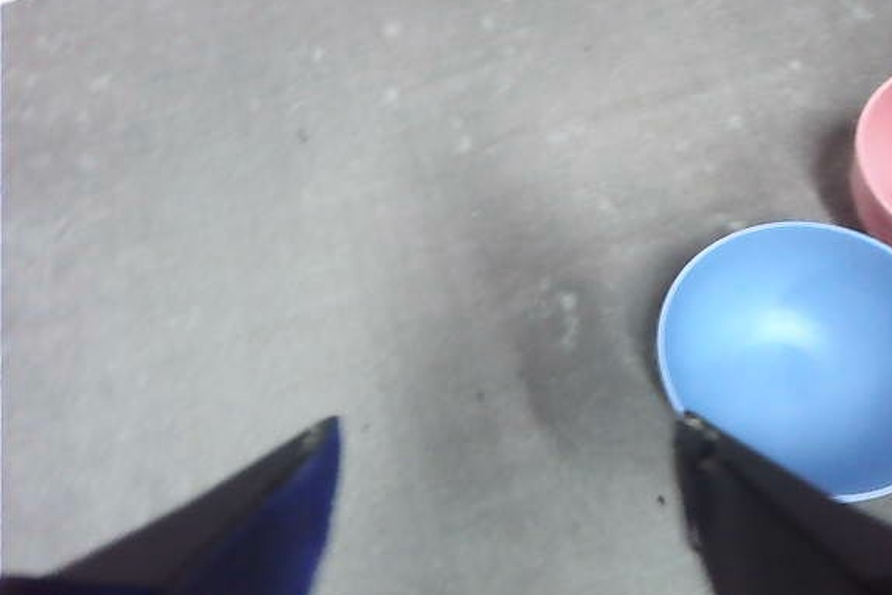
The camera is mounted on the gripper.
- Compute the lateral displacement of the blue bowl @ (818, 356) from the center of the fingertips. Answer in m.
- right by 0.182 m
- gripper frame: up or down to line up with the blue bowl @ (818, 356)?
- down
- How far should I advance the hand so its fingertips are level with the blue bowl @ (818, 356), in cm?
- 26.3 cm
